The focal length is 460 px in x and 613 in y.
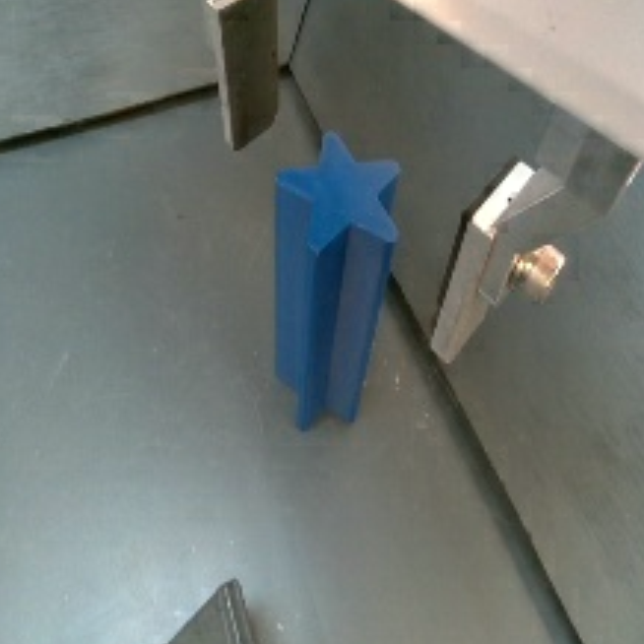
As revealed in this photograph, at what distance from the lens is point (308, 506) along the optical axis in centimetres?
20.8

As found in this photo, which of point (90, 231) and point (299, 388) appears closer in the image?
point (299, 388)

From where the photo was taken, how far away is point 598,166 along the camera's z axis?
0.086m

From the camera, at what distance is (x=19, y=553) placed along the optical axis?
0.619 feet

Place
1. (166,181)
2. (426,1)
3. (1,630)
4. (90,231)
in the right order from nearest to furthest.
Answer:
1. (426,1)
2. (1,630)
3. (90,231)
4. (166,181)

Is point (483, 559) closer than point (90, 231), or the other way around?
point (483, 559)

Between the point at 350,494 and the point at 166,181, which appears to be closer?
the point at 350,494

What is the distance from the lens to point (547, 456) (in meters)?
0.199

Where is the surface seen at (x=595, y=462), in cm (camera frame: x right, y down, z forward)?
(11.0, 4.3, 18.9)

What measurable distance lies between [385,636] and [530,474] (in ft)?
0.263

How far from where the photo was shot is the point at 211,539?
0.198m

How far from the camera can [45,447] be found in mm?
209

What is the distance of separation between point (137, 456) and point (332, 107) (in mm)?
201

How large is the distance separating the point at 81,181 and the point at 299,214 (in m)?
0.194

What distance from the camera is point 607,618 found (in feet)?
0.592

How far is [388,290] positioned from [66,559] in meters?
0.184

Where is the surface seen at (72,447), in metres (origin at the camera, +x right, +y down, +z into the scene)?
(-0.115, 0.043, 0.210)

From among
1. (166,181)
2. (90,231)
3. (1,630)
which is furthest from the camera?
(166,181)

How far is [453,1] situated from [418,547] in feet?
0.576

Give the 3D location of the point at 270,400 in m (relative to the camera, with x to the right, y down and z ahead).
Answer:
(-0.026, 0.029, 0.229)

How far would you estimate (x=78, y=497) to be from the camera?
20.1 centimetres

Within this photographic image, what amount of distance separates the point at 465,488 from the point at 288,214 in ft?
0.429

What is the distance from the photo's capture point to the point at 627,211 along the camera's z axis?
0.640ft
